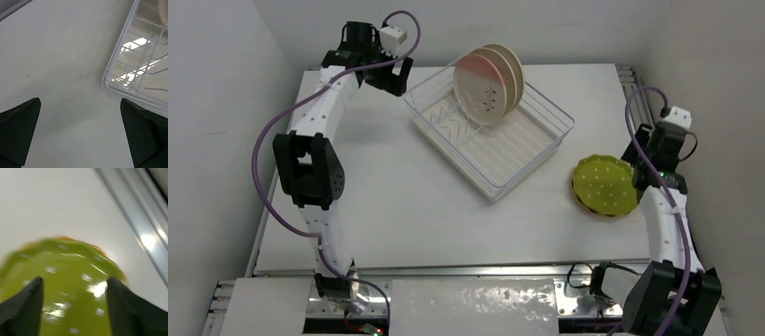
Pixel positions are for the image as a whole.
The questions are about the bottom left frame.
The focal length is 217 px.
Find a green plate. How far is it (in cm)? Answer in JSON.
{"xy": [71, 334], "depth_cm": 27.0}
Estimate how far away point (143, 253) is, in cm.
30.8
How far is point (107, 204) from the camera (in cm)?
32.2
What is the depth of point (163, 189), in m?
0.337
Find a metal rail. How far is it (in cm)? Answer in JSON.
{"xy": [157, 241], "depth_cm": 31.3}
